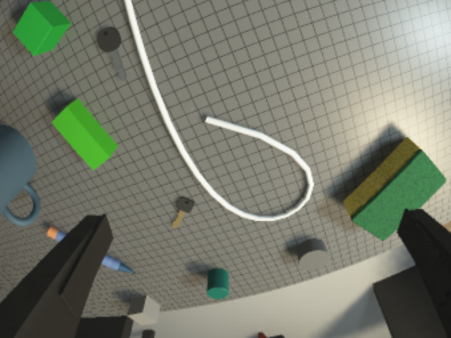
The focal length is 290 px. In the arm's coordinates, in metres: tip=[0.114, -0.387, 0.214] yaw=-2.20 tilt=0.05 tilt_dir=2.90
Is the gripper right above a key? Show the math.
Key: pixel (111, 47)
Going straight down, the gripper lands at: (242, 82)
Gap right in the image: about -0.121 m
Gap up in the image: about 0.041 m
Image right, in the arm's axes = (cos(yaw), sin(yaw)) = (cos(-2.20), sin(-2.20)) = (-0.589, -0.808)
Image up, in the arm's axes = (-sin(yaw), cos(yaw)) = (0.808, -0.589)
Move = gap right * image right + gap up * image up = -0.121 * (-0.589, -0.808) + 0.041 * (0.808, -0.589) = (0.104, 0.074) m
New position = tip + move = (0.114, -0.387) + (0.104, 0.074) = (0.218, -0.313) m
Distance to move = sqrt(0.104^2 + 0.074^2) = 0.128 m
Lined up (within 0.02 m)? 0.128 >= 0.02, so no
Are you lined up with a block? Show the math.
Block: pixel (84, 135)
Going straight down, the gripper lands at: (242, 82)
Gap right in the image: about -0.155 m
Gap up in the image: about -0.039 m
Image right, in the arm's axes = (cos(yaw), sin(yaw)) = (cos(-2.20), sin(-2.20)) = (-0.589, -0.808)
Image up, in the arm's axes = (-sin(yaw), cos(yaw)) = (0.808, -0.589)
Move = gap right * image right + gap up * image up = -0.155 * (-0.589, -0.808) + (-0.039) * (0.808, -0.589) = (0.060, 0.148) m
New position = tip + move = (0.114, -0.387) + (0.060, 0.148) = (0.174, -0.239) m
Distance to move = sqrt(0.060^2 + 0.148^2) = 0.160 m
Lined up (within 0.02 m)? 0.160 >= 0.02, so no
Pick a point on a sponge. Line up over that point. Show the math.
Sponge: pixel (394, 189)
Going straight down, the gripper lands at: (242, 82)
Gap right in the image: about 0.161 m
Gap up in the image: about -0.104 m
Image right, in the arm's axes = (cos(yaw), sin(yaw)) = (cos(-2.20), sin(-2.20)) = (-0.589, -0.808)
Image up, in the arm's axes = (-sin(yaw), cos(yaw)) = (0.808, -0.589)
Move = gap right * image right + gap up * image up = 0.161 * (-0.589, -0.808) + (-0.104) * (0.808, -0.589) = (-0.179, -0.069) m
New position = tip + move = (0.114, -0.387) + (-0.179, -0.069) = (-0.065, -0.456) m
Distance to move = sqrt((-0.179)^2 + (-0.069)^2) = 0.192 m
Lined up already (within 0.02 m)? 0.192 >= 0.02, so no
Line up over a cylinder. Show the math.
Cylinder: pixel (313, 254)
Going straight down, the gripper lands at: (242, 82)
Gap right in the image: about 0.087 m
Gap up in the image: about -0.209 m
Image right, in the arm's axes = (cos(yaw), sin(yaw)) = (cos(-2.20), sin(-2.20)) = (-0.589, -0.808)
Image up, in the arm's axes = (-sin(yaw), cos(yaw)) = (0.808, -0.589)
Move = gap right * image right + gap up * image up = 0.087 * (-0.589, -0.808) + (-0.209) * (0.808, -0.589) = (-0.220, 0.053) m
New position = tip + move = (0.114, -0.387) + (-0.220, 0.053) = (-0.106, -0.334) m
Distance to move = sqrt((-0.220)^2 + 0.053^2) = 0.226 m
Lined up already (within 0.02 m)? 0.226 >= 0.02, so no
